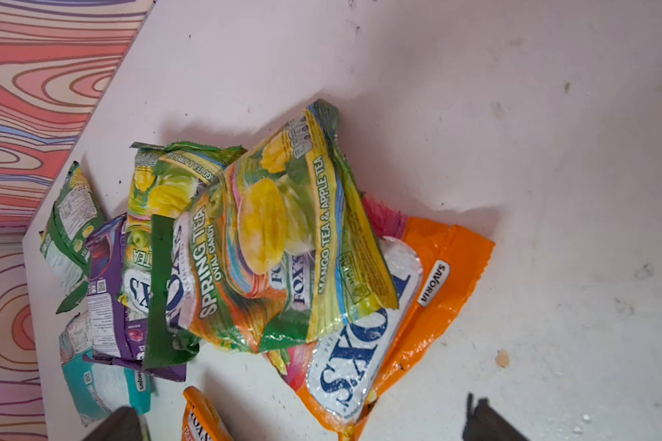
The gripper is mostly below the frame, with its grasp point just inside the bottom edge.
The green snack pouch located at column 280, row 270 closer than 20 centimetres to the fingertips?
Answer: yes
Relative to where the hand is now, is the orange pouch located at column 338, row 371 left or right?
Answer: right
What is the depth gap between the gripper fingertips and the orange pouch located at column 338, row 371, along the approach direction only? I need it in centimetres. Say it as you would aloud.
Answer: seven centimetres
